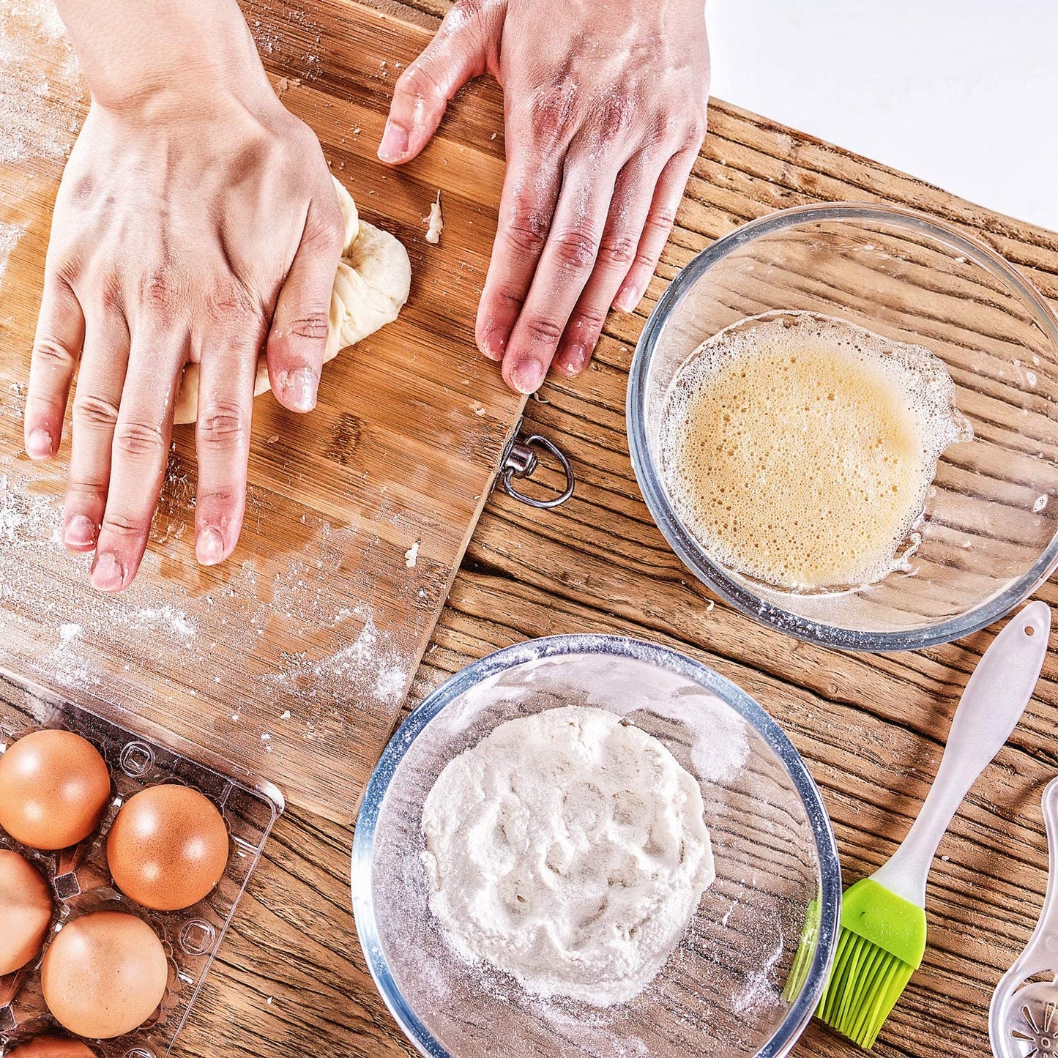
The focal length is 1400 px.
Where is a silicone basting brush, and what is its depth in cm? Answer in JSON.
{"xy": [905, 875], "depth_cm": 51.5}
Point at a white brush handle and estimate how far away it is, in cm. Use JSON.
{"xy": [971, 742], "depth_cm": 51.2}
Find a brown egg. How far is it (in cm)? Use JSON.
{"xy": [168, 848], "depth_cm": 51.0}
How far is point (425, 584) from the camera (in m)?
0.527
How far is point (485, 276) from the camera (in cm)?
53.0
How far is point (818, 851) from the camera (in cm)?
49.9
